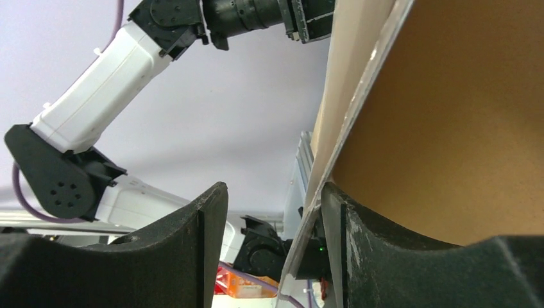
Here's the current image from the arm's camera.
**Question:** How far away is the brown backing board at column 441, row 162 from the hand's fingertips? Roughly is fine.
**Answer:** approx 6 in

